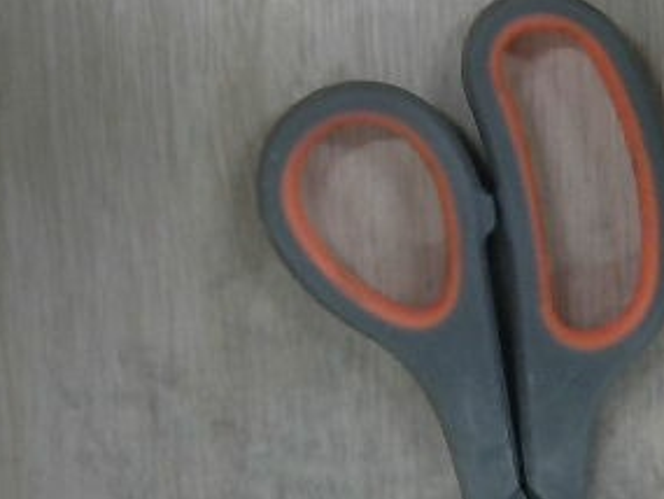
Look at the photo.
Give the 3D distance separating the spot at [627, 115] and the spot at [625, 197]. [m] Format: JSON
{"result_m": 0.016}
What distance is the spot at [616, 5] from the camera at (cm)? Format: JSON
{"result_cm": 20.1}
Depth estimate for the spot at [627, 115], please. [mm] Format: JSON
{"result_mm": 200}
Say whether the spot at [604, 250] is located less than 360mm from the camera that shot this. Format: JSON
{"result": true}
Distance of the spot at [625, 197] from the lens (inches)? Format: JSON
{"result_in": 8.1}
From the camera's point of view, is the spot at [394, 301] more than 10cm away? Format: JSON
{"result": true}
